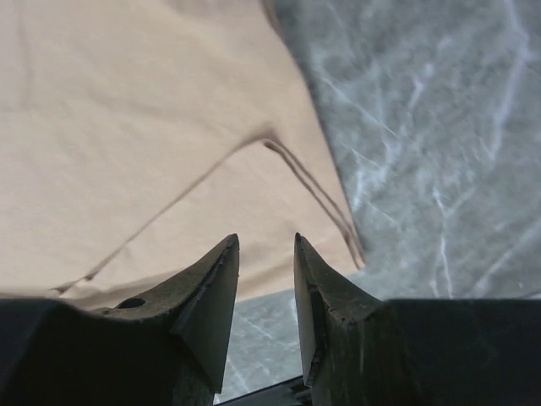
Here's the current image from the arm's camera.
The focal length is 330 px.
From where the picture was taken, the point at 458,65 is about 186 mm away.
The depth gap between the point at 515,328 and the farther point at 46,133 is 180 mm.
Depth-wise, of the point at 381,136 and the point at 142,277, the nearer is the point at 381,136.
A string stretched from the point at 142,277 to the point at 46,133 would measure 139 mm.
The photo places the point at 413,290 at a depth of 296 mm.
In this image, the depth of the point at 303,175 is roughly 227 mm.
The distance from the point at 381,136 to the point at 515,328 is 192 mm.
